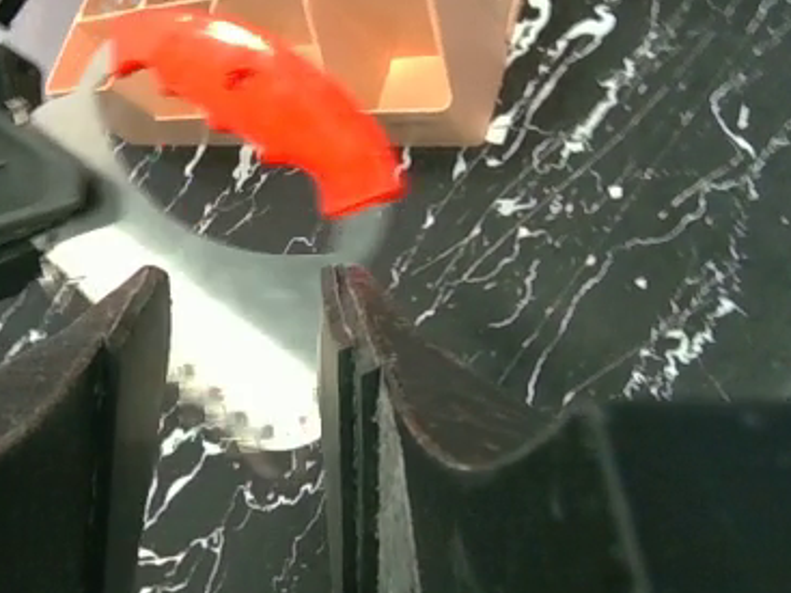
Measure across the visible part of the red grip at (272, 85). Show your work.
True size ≈ 2.7 cm
Edges: (238, 137), (295, 51)
Size in pixels = √((295 - 238)² + (137 - 51)²) = 103 px
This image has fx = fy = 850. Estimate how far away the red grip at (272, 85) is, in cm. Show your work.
Distance from the camera = focal length × true size / size in pixels = 850 × 2.7 / 103 = 22.3 cm
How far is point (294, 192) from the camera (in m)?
0.55
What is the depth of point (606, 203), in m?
0.41
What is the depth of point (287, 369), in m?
0.20
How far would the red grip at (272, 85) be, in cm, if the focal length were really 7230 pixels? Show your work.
Distance from the camera = focal length × true size / size in pixels = 7230 × 2.7 / 103 = 189.5 cm
